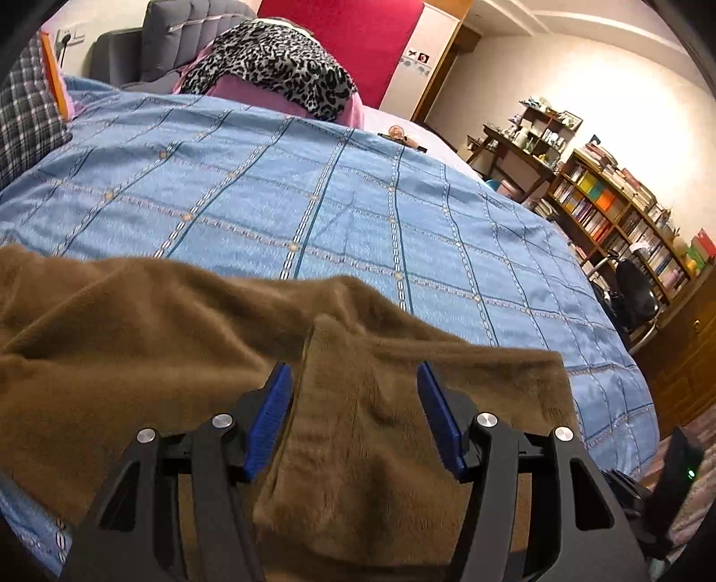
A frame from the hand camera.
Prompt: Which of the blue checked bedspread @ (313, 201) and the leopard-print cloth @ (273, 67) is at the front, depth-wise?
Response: The blue checked bedspread.

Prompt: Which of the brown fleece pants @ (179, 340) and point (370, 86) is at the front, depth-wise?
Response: The brown fleece pants @ (179, 340).

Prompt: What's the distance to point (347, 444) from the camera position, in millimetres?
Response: Approximately 126 mm.

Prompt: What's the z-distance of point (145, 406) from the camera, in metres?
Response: Approximately 0.122 m.

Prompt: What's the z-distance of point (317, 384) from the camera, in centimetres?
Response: Approximately 14.1 cm.

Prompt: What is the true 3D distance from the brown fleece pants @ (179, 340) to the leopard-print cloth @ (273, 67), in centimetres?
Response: Approximately 100.7 cm.

